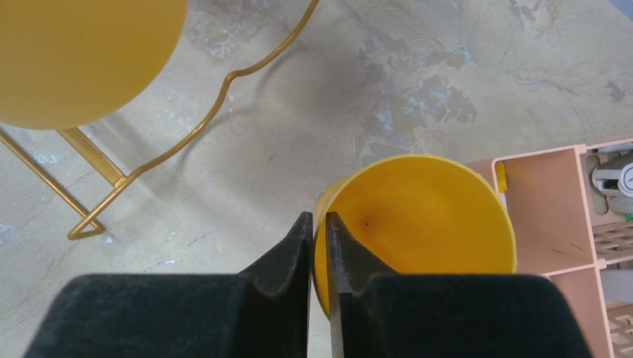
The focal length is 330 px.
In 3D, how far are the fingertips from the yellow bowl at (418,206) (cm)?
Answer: 6.0 cm
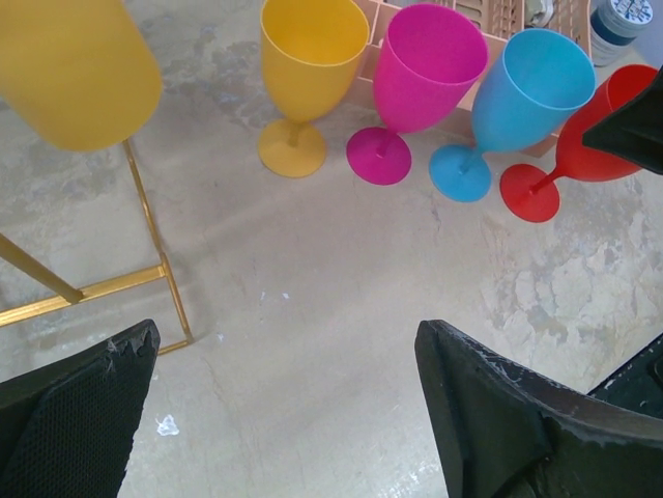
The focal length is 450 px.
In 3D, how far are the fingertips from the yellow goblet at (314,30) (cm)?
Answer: 30.8 cm
